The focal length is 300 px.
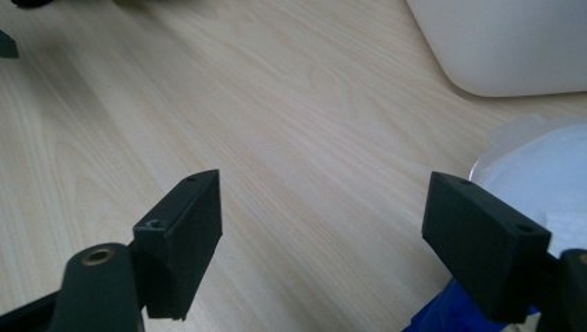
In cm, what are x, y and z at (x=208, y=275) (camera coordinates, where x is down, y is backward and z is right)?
(5.6, -15.3, -4.3)

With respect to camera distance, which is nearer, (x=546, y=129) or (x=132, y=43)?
(x=546, y=129)

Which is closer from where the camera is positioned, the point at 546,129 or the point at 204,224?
the point at 204,224

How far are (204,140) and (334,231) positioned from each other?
107 mm

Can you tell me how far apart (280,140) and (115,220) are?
0.361 ft

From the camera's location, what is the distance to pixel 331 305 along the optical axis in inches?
5.58

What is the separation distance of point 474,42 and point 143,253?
8.24 inches

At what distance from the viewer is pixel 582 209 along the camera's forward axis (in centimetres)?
11.6

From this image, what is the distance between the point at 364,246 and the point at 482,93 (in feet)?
0.444

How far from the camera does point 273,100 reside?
224 millimetres

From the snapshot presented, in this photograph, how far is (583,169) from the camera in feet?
0.410

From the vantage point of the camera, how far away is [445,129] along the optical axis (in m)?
0.197

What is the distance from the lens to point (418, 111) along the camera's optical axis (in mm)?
208

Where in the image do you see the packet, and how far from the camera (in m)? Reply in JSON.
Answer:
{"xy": [547, 172], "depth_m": 0.125}

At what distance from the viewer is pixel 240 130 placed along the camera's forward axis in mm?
208

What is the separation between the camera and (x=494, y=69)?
186 millimetres

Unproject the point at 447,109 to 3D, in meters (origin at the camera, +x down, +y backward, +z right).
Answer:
(-0.039, -0.207, 0.107)

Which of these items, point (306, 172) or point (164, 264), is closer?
point (164, 264)
